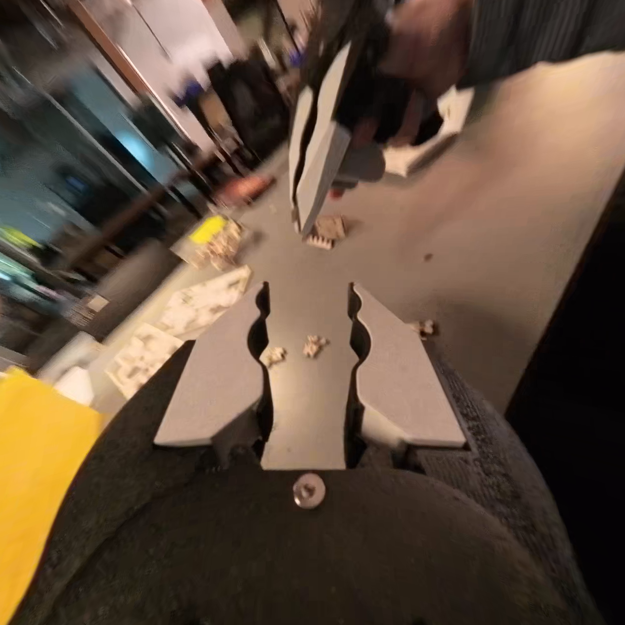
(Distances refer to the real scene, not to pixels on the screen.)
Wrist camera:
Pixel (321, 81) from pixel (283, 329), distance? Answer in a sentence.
Pixel (283, 329) lies at a distance from pixel (321, 81) of about 200 millimeters.

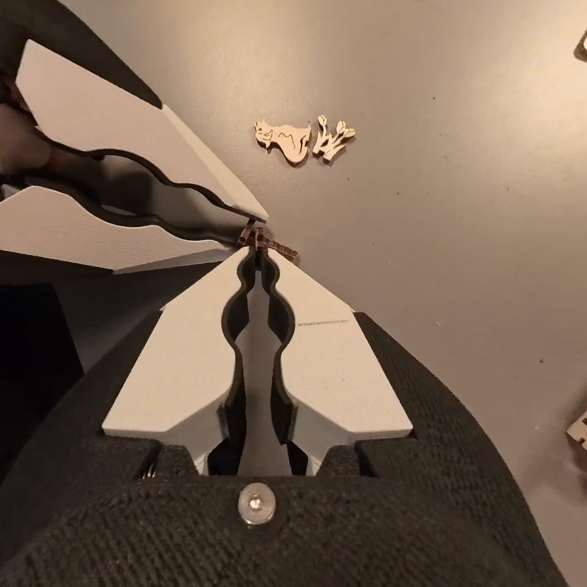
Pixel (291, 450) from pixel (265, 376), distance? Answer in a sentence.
Pixel (265, 376) lies at a distance from pixel (291, 450) of about 37 millimeters.

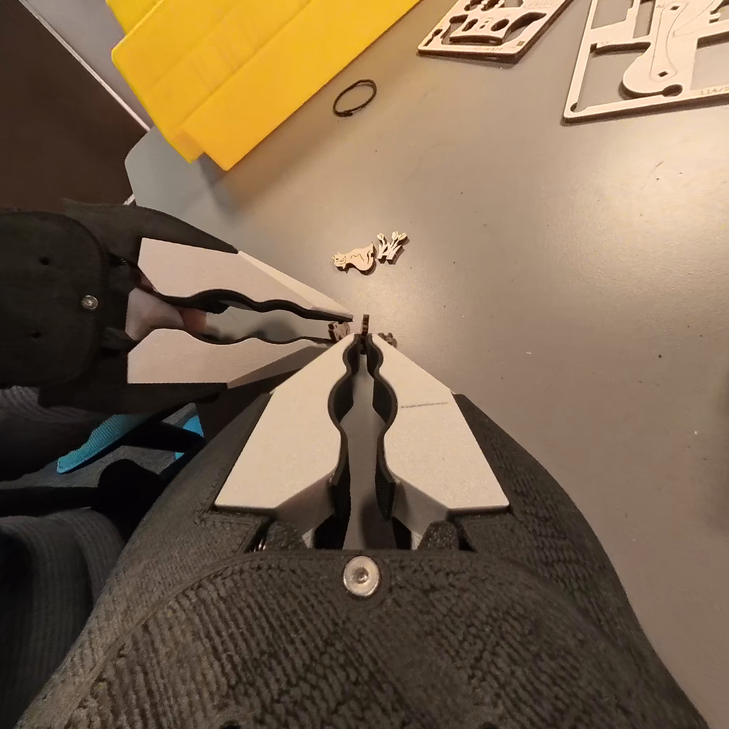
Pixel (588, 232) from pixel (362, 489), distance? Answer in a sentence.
Pixel (362, 489) lies at a distance from pixel (588, 232) of about 163 millimeters.

